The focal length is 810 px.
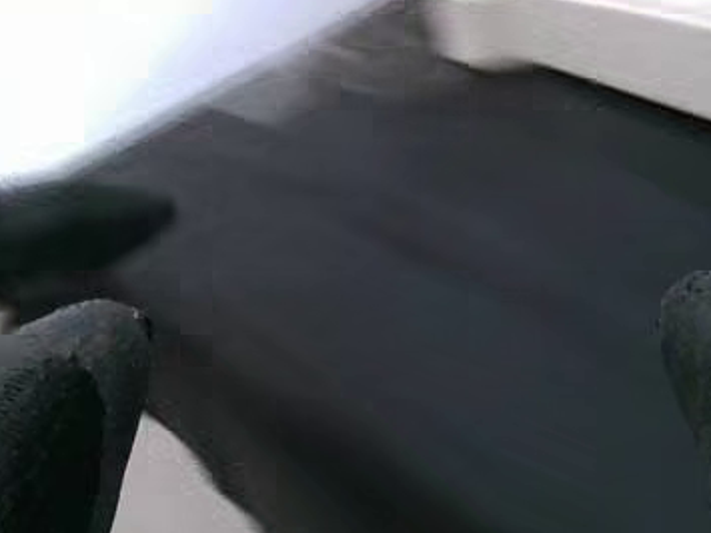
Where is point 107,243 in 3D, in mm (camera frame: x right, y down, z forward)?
(-82, -7, 265)

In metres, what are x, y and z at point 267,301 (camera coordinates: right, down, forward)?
(-0.026, 0.011, 0.238)

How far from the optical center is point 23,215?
24.9 centimetres

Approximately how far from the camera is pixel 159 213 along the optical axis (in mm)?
286

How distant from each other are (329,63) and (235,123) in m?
0.066

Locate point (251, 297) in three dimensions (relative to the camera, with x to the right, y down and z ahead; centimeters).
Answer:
(-3.1, 1.0, 24.1)

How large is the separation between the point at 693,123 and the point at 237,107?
0.688ft

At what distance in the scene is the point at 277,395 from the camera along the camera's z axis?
0.683 feet

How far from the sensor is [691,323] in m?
0.092

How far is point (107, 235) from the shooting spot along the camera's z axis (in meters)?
0.266

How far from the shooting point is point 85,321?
87 millimetres

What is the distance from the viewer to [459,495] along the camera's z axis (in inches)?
6.56

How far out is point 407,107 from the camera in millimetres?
336

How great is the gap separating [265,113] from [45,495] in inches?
12.29

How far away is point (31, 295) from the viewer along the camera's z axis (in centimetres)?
24.6
